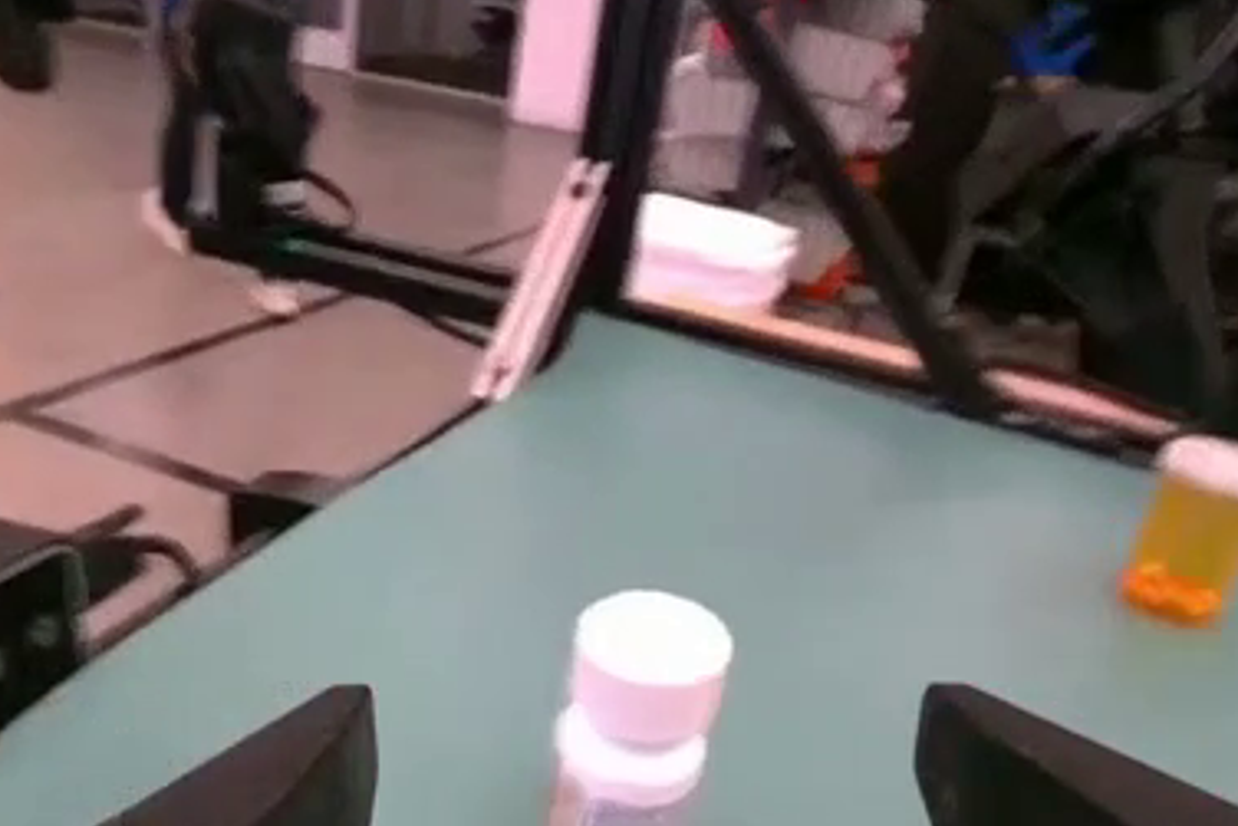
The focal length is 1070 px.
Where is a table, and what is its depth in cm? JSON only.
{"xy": [274, 653], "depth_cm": 31.7}
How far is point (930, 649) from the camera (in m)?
0.38
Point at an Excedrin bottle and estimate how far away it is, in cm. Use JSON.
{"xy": [637, 745], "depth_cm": 23.6}
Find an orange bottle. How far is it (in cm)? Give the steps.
Pixel: (1203, 531)
Edges: (1183, 622), (1236, 442)
Apparent span = √((1236 - 1183)² + (622 - 442)²) = 188 px
True span ≈ 7.5 cm
Depth = focal length · true span / apparent span = 1070 · 7.5 / 188 = 42.7 cm
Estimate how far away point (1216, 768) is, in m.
0.34
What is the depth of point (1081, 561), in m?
0.46
